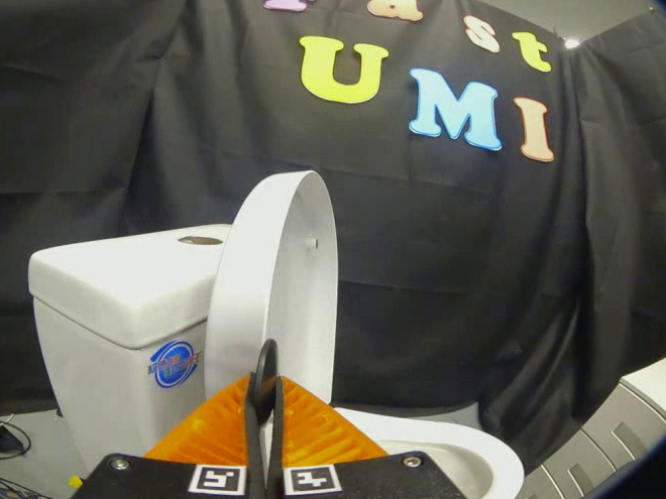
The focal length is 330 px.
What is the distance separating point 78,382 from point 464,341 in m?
1.289

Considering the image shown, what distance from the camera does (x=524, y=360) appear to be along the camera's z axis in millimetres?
1218

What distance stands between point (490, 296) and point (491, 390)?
0.563m

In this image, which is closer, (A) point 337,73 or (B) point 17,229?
(B) point 17,229

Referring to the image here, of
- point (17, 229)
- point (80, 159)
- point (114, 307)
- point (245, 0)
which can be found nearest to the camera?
point (114, 307)

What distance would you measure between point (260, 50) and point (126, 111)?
0.551 m

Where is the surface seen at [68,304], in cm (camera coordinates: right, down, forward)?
(-16.9, 4.4, 16.1)

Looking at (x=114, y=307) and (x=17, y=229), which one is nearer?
(x=114, y=307)

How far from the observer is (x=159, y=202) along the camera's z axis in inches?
39.33

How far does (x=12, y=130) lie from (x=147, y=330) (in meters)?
0.852

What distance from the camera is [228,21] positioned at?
969 mm

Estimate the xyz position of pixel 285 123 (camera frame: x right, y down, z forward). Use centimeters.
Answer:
(-15.2, -49.8, 105.4)

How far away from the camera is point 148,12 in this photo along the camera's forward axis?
30.11 inches

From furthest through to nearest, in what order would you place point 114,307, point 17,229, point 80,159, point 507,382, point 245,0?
point 507,382 → point 245,0 → point 80,159 → point 17,229 → point 114,307

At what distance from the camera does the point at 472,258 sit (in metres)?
1.164

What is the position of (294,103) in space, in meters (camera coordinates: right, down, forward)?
(-0.118, -0.589, 1.052)

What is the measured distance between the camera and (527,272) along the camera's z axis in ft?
3.962

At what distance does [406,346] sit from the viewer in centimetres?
116.8

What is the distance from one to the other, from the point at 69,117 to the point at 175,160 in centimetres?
41.3

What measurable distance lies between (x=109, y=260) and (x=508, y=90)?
1.556 meters

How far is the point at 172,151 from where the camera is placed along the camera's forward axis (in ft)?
3.226

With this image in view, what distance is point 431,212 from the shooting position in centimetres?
113.4

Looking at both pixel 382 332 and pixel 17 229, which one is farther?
pixel 382 332
